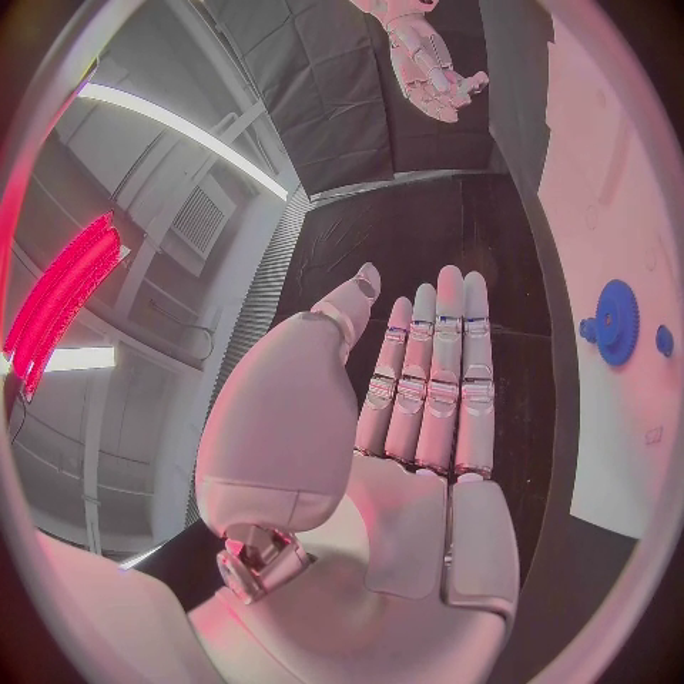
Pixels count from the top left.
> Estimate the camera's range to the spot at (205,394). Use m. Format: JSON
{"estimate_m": 1.240}
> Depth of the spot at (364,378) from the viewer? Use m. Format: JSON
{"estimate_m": 0.767}
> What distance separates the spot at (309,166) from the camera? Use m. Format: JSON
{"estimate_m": 1.170}
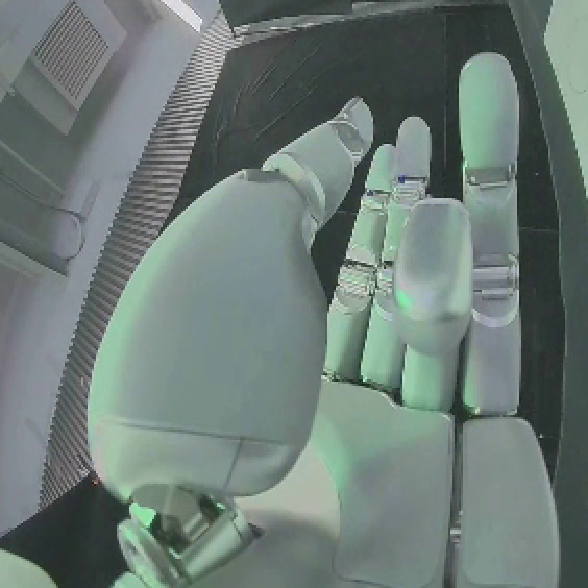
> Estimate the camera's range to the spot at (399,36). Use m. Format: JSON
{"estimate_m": 0.915}
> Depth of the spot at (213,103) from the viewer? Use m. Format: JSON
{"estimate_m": 1.230}
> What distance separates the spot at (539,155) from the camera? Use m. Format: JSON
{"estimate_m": 0.640}
